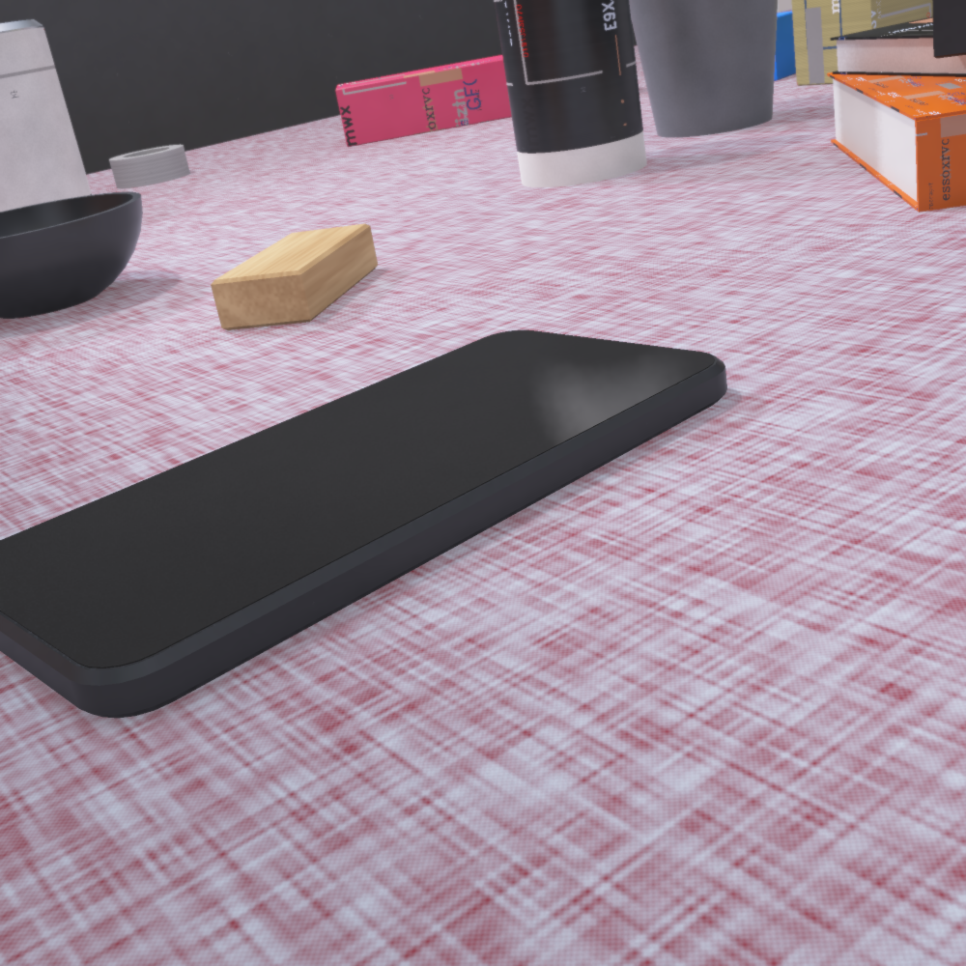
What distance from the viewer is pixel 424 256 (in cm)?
43.5

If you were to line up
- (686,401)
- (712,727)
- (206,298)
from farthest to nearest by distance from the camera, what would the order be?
(206,298), (686,401), (712,727)

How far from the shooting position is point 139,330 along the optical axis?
0.400 metres

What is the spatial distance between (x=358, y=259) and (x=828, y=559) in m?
0.266

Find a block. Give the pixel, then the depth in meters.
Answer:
(295, 277), 0.365 meters

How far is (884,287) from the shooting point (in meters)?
0.304

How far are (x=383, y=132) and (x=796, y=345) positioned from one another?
595 millimetres

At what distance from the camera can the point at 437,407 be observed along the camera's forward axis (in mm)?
249

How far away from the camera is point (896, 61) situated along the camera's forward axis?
45.9 cm

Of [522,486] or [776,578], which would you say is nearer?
[776,578]

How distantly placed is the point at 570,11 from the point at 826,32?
25.8 centimetres

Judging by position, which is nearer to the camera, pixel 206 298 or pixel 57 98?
pixel 206 298

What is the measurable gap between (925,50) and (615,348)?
0.840ft

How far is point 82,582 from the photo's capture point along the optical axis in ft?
0.644

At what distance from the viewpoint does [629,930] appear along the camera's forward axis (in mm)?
118

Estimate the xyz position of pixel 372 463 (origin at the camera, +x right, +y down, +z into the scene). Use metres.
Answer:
(-0.021, -0.004, 0.225)

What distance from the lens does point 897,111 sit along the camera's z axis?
0.384m

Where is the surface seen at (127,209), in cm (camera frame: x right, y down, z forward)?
(-13.3, -10.2, 44.7)
